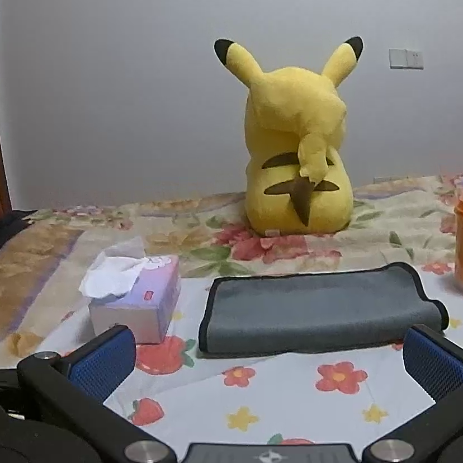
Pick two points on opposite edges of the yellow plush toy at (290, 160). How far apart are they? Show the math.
True size ≈ 35.9 cm
Endpoints: (289, 67), (292, 233)
Size in the image = √((292 - 289)² + (233 - 67)²) = 166 px
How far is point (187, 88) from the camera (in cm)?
176.8
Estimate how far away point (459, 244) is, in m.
0.583
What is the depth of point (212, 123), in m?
1.831
